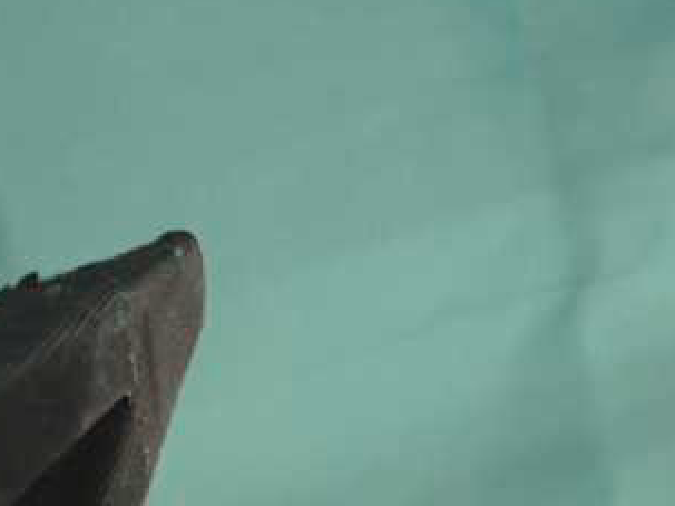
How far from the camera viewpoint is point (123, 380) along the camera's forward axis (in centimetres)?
14.1

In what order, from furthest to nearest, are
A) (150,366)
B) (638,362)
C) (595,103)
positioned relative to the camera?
(638,362)
(595,103)
(150,366)

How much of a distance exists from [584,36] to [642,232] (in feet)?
0.244

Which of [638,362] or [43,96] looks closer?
[43,96]

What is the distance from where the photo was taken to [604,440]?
1.671 ft

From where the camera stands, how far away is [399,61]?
43.7 cm

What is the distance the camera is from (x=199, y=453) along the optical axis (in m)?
0.481

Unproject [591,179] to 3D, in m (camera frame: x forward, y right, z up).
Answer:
(0.466, 0.084, 0.024)

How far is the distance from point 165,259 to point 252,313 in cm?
31.1

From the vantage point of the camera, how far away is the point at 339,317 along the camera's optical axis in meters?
0.469

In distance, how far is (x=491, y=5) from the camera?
43.5cm

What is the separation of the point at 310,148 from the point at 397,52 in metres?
0.040

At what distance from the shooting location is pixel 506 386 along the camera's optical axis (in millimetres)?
492

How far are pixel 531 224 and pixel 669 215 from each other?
5.0 centimetres

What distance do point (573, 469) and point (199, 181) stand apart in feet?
0.582

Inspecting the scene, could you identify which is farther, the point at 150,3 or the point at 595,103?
the point at 595,103

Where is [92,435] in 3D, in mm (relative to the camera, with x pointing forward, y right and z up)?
(144, -24, -18)

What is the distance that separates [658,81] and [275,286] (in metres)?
0.141

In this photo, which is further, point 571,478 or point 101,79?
point 571,478

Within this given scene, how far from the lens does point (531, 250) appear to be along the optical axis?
47.2 centimetres

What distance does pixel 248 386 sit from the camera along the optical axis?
47.4cm

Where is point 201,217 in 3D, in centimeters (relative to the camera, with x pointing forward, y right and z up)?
(44.6, -4.2, 1.1)

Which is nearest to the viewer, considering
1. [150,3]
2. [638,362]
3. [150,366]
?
[150,366]
